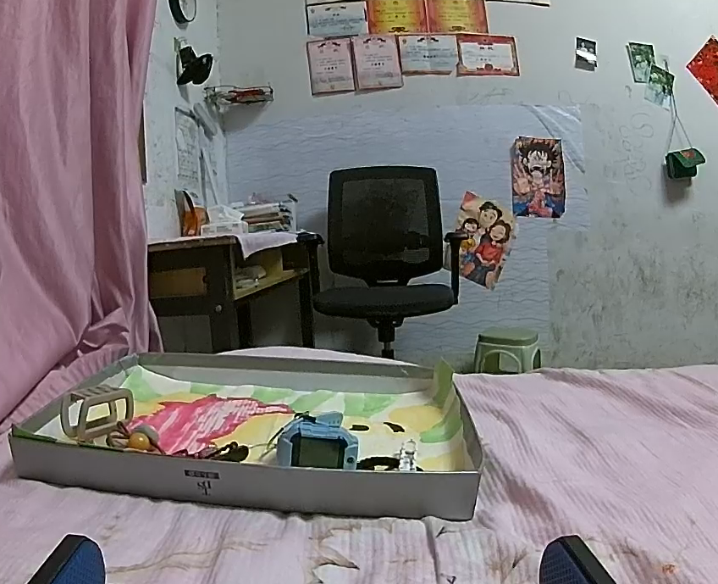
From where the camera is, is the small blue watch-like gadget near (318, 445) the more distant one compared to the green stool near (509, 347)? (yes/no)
No
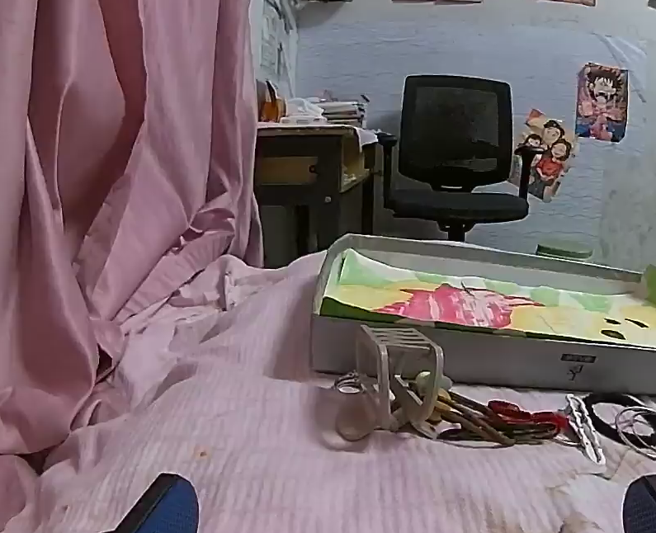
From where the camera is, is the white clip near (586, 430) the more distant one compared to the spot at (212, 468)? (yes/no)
Yes
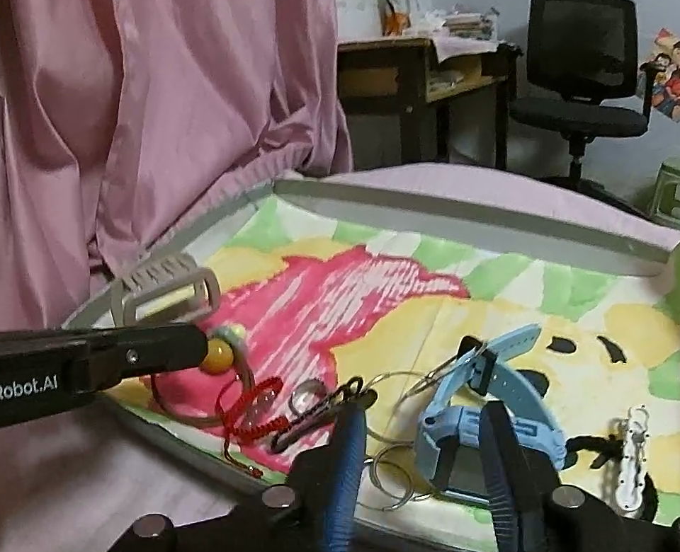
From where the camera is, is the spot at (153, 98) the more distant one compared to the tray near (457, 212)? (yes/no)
Yes
